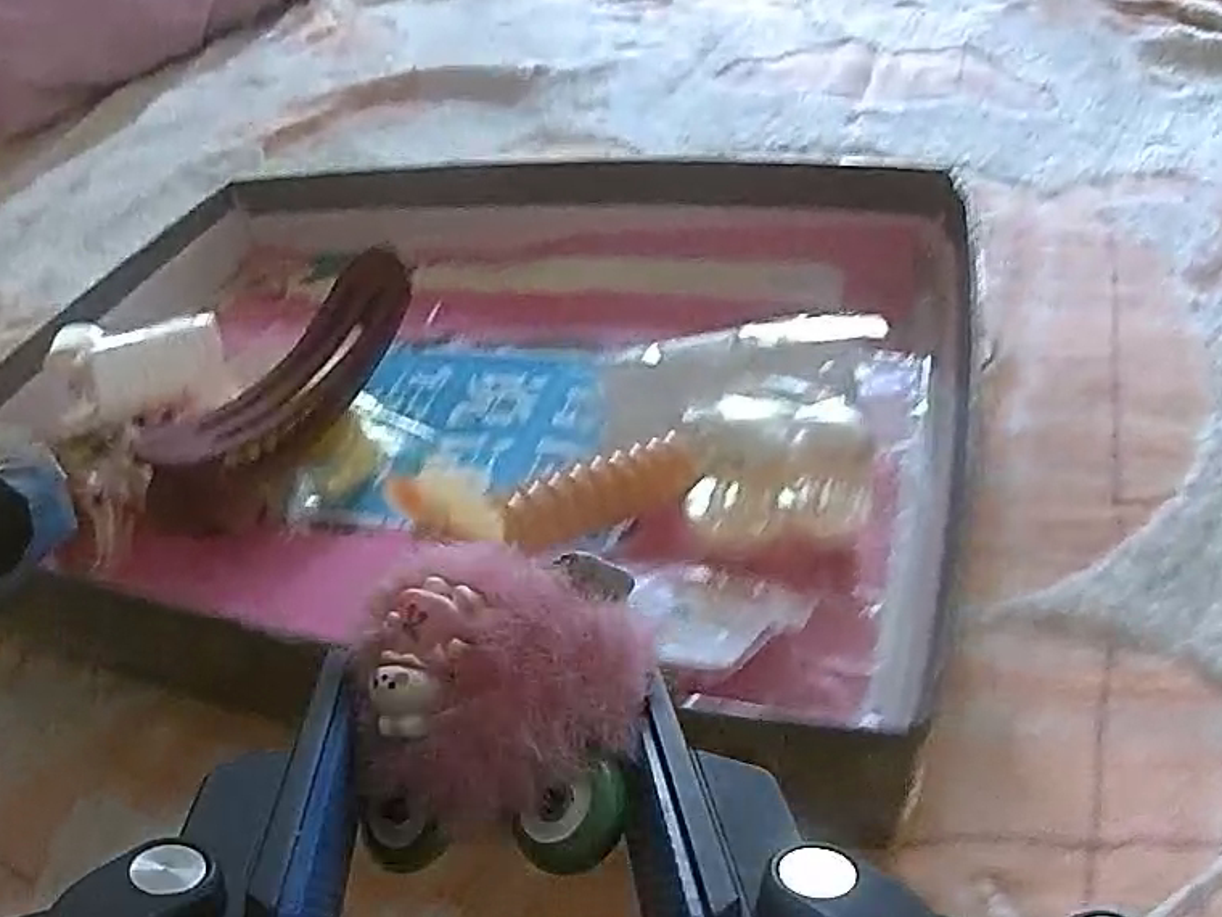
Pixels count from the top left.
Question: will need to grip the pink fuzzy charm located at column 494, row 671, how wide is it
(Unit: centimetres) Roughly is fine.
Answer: approx. 3 cm

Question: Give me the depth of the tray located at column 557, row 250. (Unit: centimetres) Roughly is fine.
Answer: approx. 37 cm

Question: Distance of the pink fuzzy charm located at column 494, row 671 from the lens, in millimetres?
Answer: approx. 104 mm

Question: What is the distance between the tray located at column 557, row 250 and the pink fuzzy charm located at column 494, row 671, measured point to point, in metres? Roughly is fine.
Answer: approx. 0.28 m

